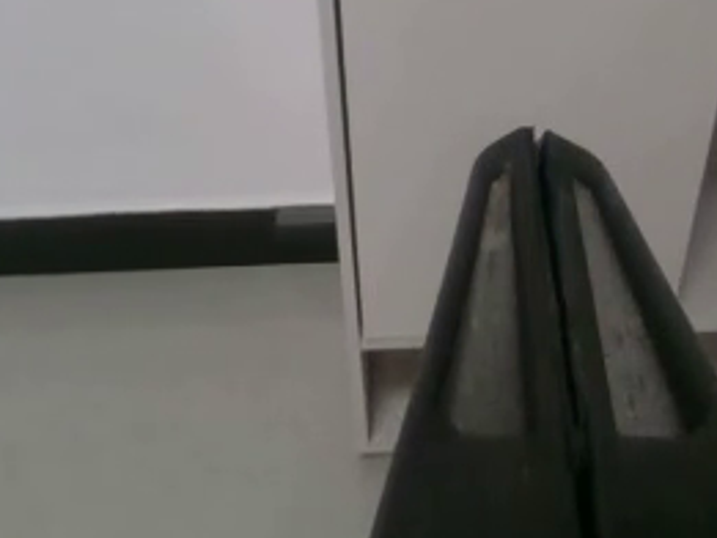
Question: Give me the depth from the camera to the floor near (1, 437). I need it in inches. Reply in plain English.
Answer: The depth is 35.3 inches.

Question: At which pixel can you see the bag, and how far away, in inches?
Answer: This photo doesn't show any bag.

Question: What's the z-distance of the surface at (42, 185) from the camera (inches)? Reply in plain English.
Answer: 37.8 inches.

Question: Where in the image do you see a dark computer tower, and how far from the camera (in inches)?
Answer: I don't see any dark computer tower in this image.

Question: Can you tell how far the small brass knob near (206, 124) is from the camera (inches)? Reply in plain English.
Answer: The camera can't see the small brass knob from here.

